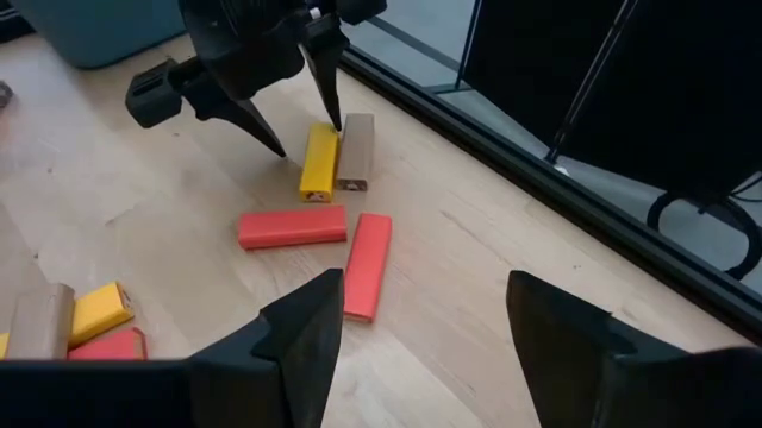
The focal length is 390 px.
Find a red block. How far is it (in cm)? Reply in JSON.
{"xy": [300, 226], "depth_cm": 27.2}
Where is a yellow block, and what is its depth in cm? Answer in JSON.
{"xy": [318, 172], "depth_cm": 30.0}
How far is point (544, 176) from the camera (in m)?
0.297
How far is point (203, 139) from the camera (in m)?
0.340
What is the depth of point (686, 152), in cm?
121.3
